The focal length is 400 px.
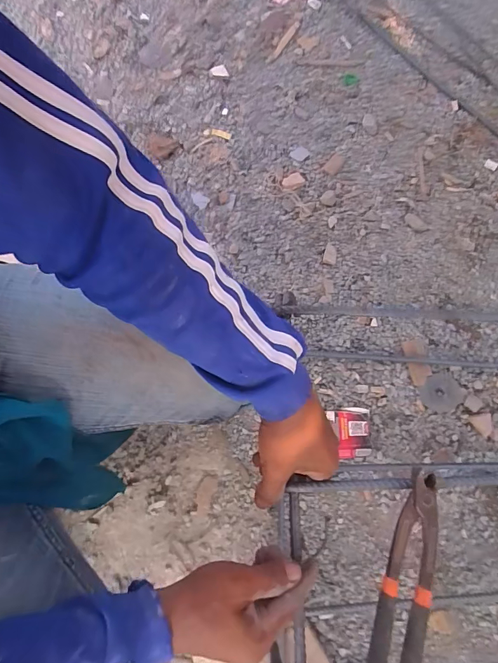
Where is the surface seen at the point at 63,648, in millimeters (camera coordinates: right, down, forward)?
(-131, 225, 291)

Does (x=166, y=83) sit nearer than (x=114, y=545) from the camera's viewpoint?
No

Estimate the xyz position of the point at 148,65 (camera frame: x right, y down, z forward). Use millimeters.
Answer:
(-218, -583, 886)

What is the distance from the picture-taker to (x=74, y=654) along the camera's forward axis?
0.950 ft

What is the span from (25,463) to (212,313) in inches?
10.38

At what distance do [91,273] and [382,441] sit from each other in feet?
1.848

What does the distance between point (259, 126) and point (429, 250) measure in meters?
0.434

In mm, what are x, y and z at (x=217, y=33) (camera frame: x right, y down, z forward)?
(-70, -676, 911)

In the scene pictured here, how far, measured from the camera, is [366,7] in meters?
0.920

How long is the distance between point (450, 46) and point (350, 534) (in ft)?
3.410

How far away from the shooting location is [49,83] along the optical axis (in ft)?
0.715

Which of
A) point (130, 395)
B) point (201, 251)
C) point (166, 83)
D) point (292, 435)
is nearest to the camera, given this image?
point (201, 251)

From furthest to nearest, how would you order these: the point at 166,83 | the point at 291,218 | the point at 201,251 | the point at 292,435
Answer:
the point at 166,83 → the point at 291,218 → the point at 292,435 → the point at 201,251

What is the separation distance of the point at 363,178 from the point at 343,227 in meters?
0.120

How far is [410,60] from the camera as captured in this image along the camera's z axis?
2.878 feet

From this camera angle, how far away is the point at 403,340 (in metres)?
0.699

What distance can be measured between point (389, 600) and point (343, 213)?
0.643 m

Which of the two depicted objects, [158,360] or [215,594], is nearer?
[215,594]

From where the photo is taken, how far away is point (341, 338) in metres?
0.701

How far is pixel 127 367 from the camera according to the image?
0.370 metres

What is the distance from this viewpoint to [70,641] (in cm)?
29.5

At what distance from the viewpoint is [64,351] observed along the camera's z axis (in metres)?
0.375

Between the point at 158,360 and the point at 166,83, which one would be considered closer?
the point at 158,360
